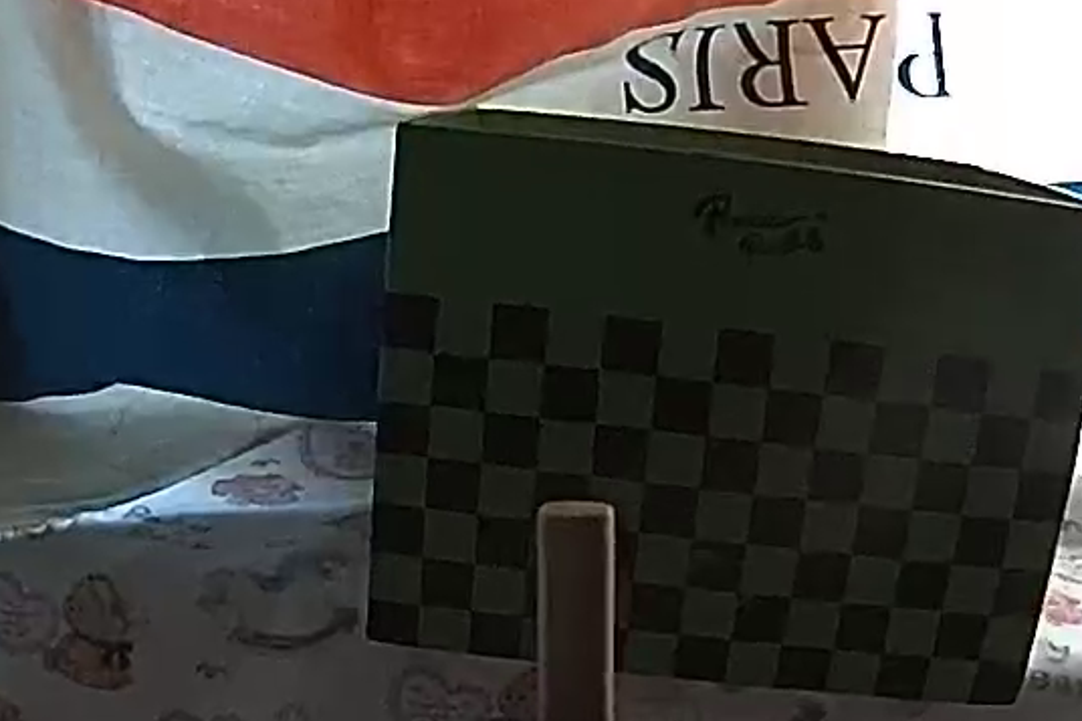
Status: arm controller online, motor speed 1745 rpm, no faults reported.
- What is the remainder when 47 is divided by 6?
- The remainder when 47 is divided by 6 is 5.
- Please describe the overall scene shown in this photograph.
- A dark green box-like object with a checkered pattern and cursive lettering stands on a surface covered with a printed, light-coloured material. Behind it is a cloth with red, white and dark blue areas and dark lettering. A narrow, blunt-ended object extends upward from the bottom edge of the view.
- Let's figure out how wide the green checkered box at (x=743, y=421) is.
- 171 millimetres
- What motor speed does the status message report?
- 1745 rpm
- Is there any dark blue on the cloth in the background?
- Yes, there is.
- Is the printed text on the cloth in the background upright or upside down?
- Upside down
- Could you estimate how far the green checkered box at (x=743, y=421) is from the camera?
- 290 millimetres
